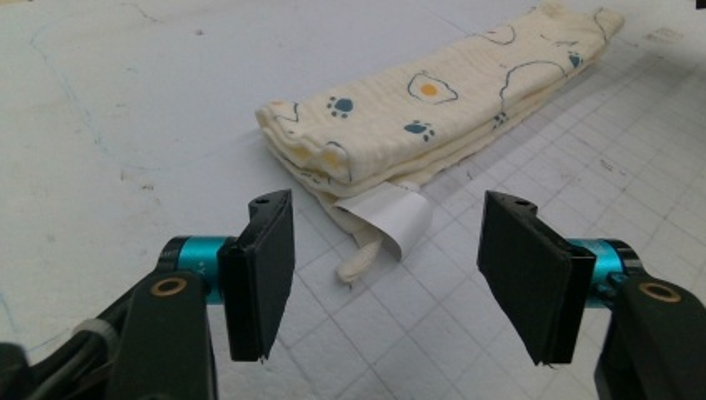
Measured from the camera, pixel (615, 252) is 7.6 cm away.
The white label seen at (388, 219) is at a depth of 15.7 cm.
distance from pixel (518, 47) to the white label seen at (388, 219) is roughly 18.7 cm
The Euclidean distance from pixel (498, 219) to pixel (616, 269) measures 3.1 cm.
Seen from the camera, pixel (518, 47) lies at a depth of 25.9 cm.
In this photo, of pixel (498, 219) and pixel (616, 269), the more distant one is pixel (498, 219).
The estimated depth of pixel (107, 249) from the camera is 14.8 cm.
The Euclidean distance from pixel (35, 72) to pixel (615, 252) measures 28.9 cm.
